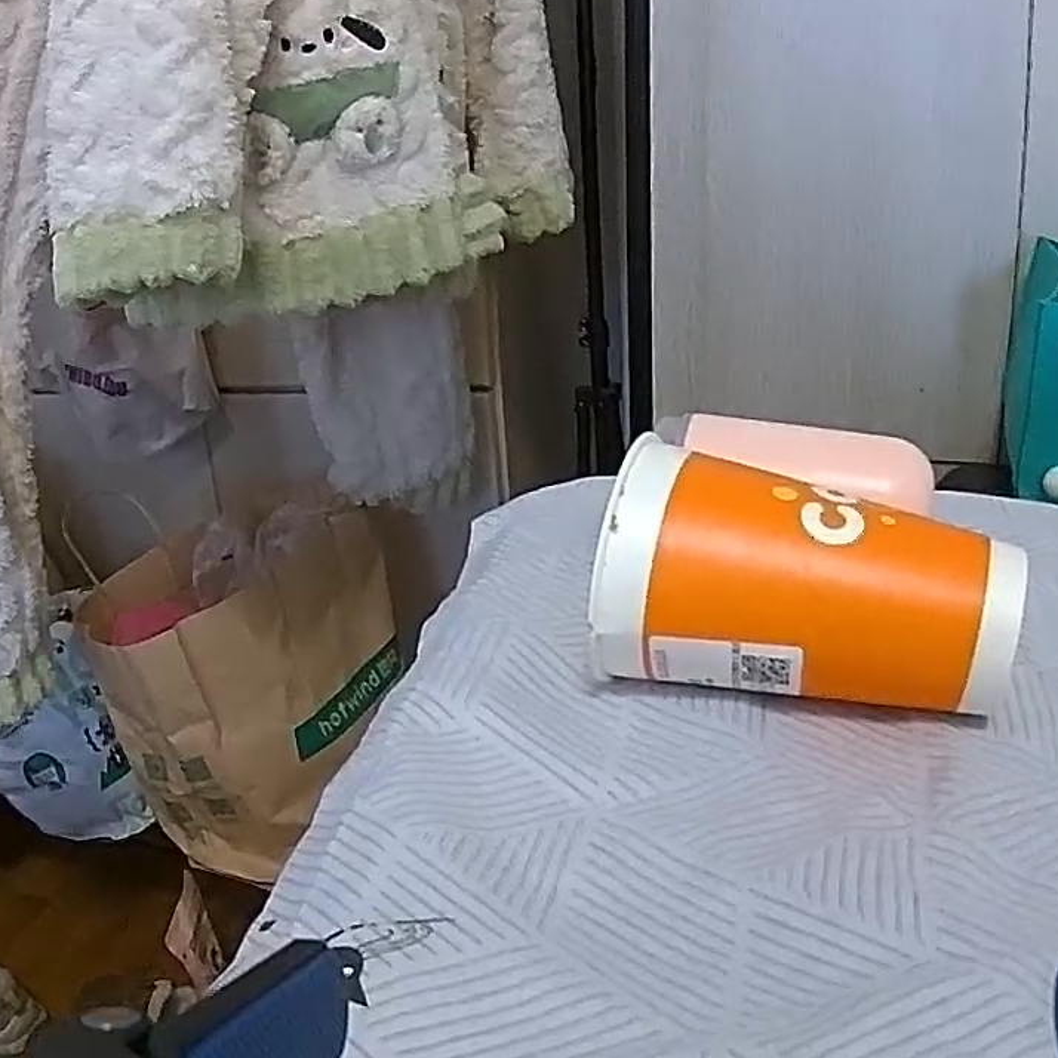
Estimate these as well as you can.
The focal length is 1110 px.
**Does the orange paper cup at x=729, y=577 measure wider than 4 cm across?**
Yes

